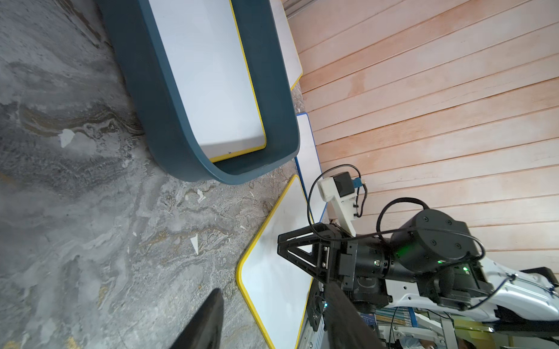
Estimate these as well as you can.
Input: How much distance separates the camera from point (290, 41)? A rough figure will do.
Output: roughly 658 mm
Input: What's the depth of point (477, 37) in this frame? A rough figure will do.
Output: roughly 549 mm
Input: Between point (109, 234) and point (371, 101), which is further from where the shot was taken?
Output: point (371, 101)
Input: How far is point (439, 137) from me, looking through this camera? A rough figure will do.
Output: roughly 624 mm
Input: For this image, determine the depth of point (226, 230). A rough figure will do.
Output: roughly 255 mm
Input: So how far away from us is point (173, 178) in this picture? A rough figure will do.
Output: roughly 201 mm
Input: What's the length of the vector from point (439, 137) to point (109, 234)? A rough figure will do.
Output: roughly 787 mm
